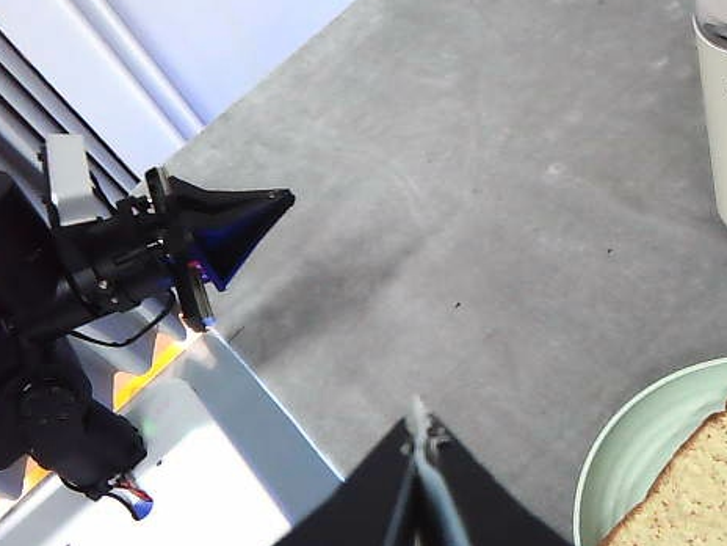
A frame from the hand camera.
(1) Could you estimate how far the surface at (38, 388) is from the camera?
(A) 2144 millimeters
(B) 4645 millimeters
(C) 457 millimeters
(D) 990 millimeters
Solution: C
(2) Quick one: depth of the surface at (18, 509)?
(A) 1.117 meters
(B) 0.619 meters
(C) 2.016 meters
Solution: B
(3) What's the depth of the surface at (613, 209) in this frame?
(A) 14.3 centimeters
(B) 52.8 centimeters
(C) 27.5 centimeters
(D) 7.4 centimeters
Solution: B
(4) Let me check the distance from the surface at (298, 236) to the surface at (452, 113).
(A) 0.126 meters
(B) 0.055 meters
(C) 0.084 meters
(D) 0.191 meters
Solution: D
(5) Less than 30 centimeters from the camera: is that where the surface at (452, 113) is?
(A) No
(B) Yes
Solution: A
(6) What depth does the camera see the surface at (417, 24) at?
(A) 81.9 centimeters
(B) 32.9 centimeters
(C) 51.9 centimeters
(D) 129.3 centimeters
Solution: A
